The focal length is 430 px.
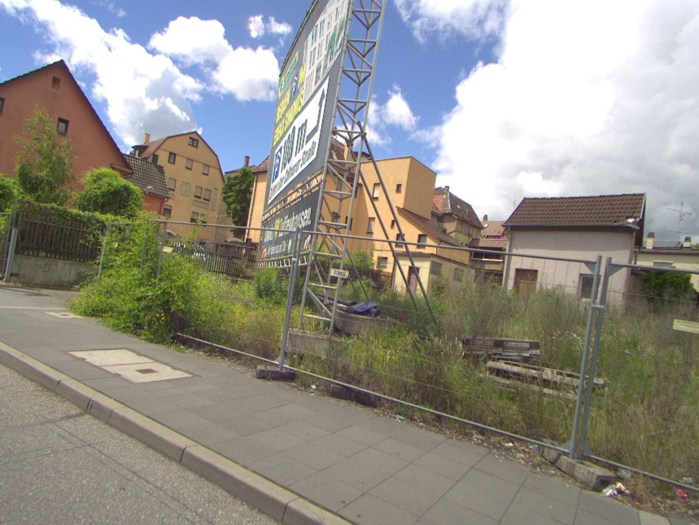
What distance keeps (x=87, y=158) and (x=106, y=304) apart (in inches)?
887

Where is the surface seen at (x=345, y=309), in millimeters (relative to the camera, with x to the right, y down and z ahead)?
(-83, 860, 8144)

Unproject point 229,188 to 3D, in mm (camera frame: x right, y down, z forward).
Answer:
(-14050, -8272, 49815)

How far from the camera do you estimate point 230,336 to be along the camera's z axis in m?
6.79

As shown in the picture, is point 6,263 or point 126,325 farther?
point 6,263

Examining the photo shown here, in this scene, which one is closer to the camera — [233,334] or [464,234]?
[233,334]

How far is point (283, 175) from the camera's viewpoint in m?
10.7

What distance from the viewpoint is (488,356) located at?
660cm

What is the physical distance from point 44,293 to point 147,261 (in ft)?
18.9

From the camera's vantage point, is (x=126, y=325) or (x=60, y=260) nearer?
(x=126, y=325)

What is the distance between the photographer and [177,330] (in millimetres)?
7014

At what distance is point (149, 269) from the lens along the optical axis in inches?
303

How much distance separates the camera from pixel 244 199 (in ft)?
160

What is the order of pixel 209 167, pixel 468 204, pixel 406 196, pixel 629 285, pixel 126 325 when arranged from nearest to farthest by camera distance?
pixel 126 325
pixel 629 285
pixel 406 196
pixel 209 167
pixel 468 204

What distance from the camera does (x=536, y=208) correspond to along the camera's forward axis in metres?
20.2

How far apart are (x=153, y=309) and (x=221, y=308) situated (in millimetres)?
1141

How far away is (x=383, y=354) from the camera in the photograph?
19.7 feet

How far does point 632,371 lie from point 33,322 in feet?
31.7

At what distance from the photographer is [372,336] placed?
661cm

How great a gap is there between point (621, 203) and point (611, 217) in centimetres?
113

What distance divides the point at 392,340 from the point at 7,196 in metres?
17.1

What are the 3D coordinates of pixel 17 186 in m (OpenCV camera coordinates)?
(-14.23, -3.14, 17.82)

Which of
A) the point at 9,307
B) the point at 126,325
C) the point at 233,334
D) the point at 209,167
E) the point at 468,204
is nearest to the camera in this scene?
the point at 233,334
